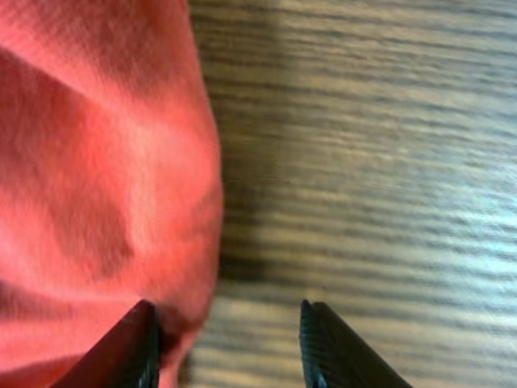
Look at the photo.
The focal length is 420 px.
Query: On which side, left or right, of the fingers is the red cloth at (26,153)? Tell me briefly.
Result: Left.
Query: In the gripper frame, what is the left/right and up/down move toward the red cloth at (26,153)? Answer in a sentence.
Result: Move the gripper 4.3 cm left and 3.8 cm up.
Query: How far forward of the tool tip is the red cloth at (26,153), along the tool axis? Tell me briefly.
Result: The red cloth at (26,153): 0.7 cm.
